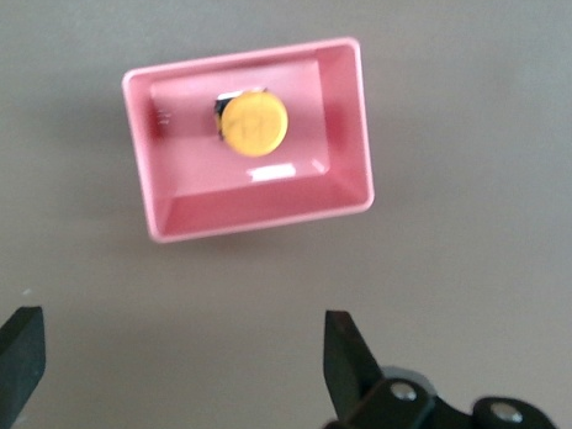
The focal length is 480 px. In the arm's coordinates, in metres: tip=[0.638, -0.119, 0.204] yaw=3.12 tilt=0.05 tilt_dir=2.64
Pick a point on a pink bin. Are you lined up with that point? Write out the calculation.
Pink bin: at (205, 189)
Where the gripper would land: (191, 189)
Gap right in the image ≈ 0.011 m
Gap up in the image ≈ -0.001 m
Image right, in the arm's axes = (cos(yaw), sin(yaw)) = (cos(3.12), sin(3.12)) = (-1.000, 0.022)
Image up, in the arm's axes = (-sin(yaw), cos(yaw)) = (-0.022, -1.000)
Move = gap right × image right + gap up × image up = 0.011 × (-1.000, 0.022) + (-0.001) × (-0.022, -1.000) = (-0.011, 0.001) m
Goal = tip + move = (0.638, -0.119) + (-0.011, 0.001) = (0.627, -0.118) m
Length of the move = √((-0.011)² + 0.001²) = 0.011 m
Lined up (within 0.02 m)? 0.011 < 0.02, so yes
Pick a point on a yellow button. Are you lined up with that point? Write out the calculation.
Yellow button: at (254, 121)
Where the gripper would land: (191, 189)
Gap right in the image ≈ 0.039 m
Gap up in the image ≈ 0.059 m
Image right, in the arm's axes = (cos(yaw), sin(yaw)) = (cos(3.12), sin(3.12)) = (-1.000, 0.022)
Image up, in the arm's axes = (-sin(yaw), cos(yaw)) = (-0.022, -1.000)
Move = gap right × image right + gap up × image up = 0.039 × (-1.000, 0.022) + 0.059 × (-0.022, -1.000) = (-0.040, -0.058) m
Goal = tip + move = (0.638, -0.119) + (-0.040, -0.058) = (0.598, -0.177) m
Length of the move = √((-0.040)² + (-0.058)²) = 0.070 m
Lined up (within 0.02 m)? 0.070 ≥ 0.02, so no
